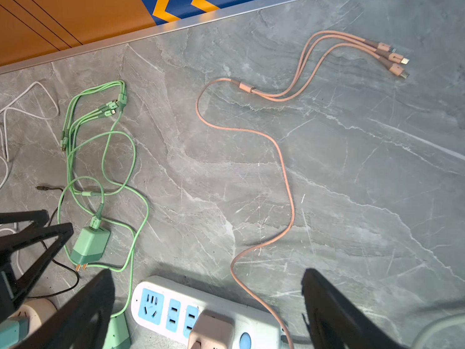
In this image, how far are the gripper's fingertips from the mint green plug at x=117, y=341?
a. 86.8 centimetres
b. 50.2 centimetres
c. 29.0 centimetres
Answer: c.
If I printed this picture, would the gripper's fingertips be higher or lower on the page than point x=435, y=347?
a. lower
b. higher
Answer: b.
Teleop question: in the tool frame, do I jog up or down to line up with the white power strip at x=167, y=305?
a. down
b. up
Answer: a.
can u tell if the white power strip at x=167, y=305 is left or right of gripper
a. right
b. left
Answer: b.
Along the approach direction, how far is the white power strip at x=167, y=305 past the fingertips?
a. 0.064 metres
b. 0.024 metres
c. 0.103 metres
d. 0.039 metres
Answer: c.
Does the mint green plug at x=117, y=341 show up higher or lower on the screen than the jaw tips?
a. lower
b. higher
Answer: a.
